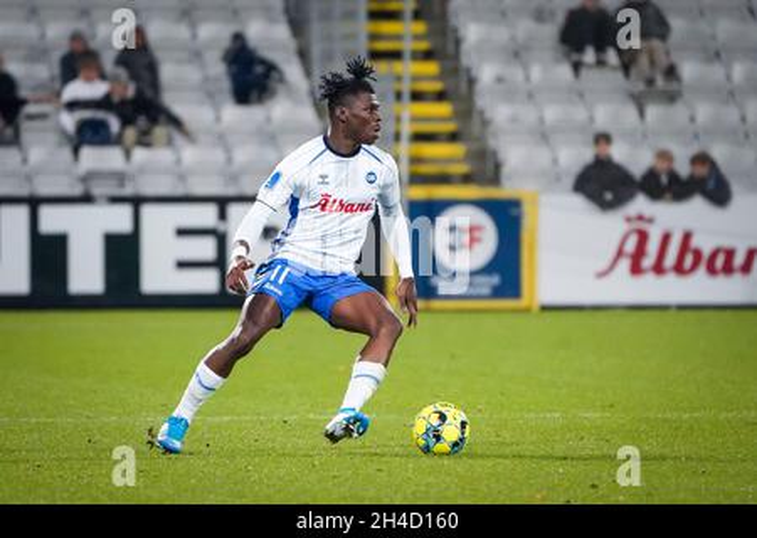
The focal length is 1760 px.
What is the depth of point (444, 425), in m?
9.320
